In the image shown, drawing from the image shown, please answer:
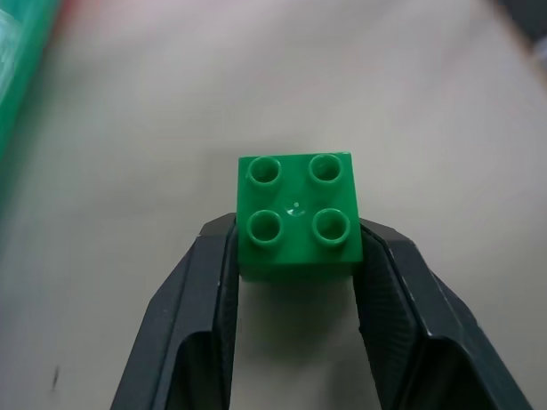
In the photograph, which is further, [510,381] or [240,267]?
[240,267]

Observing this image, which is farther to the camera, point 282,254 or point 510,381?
point 282,254

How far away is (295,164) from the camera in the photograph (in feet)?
0.304

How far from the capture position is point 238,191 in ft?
0.300

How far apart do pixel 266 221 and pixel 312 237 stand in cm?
1.2

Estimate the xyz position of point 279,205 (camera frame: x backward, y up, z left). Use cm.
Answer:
(-8.9, 0.0, -0.2)

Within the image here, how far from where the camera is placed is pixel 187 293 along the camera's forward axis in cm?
6.6

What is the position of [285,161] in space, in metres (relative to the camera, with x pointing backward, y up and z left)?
(-0.093, 0.012, -0.003)

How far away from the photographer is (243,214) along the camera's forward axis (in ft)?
0.292

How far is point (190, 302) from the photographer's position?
0.065 metres

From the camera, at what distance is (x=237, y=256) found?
84 mm

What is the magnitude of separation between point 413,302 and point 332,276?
3.0 cm

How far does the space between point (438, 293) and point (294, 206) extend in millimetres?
38

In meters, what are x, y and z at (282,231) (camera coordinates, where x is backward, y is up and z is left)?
(-0.084, -0.006, -0.002)

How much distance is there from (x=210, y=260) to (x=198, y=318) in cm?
1.3

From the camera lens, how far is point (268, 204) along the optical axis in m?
0.089

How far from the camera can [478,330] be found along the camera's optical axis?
0.202 ft

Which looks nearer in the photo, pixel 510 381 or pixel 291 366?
pixel 510 381

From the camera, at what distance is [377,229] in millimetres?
85

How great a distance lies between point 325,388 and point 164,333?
0.148 feet
